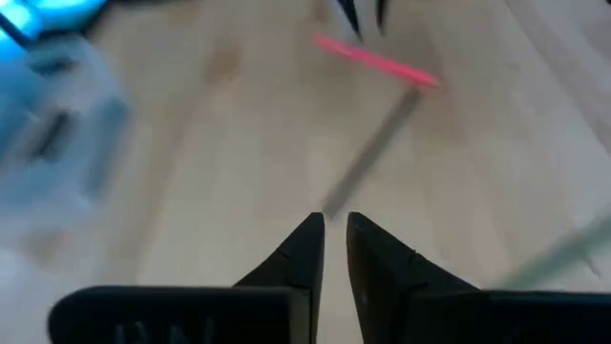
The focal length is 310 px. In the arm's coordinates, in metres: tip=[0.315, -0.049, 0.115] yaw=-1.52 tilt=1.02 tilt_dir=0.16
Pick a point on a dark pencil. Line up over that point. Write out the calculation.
Dark pencil: at (371, 152)
Spot straight below the gripper: (355, 316)
Error right in the picture ≈ 0.027 m
Error up in the picture ≈ 0.134 m
Picture right, in the arm's axes = (cos(yaw), sin(yaw)) = (cos(-1.52), sin(-1.52)) = (0.051, -0.999)
Picture up, in the arm's axes = (-sin(yaw), cos(yaw)) = (0.999, 0.051)
Move = error right · picture right + error up · picture up = 0.027 · (0.051, -0.999) + 0.134 · (0.999, 0.051) = (0.135, -0.020) m
New position = tip + move = (0.315, -0.049) + (0.135, -0.020) = (0.450, -0.069) m
Length of the move = √(0.135² + (-0.020)²) = 0.136 m
Lined up to begin with (within 0.02 m)? 0.136 ≥ 0.02, so no
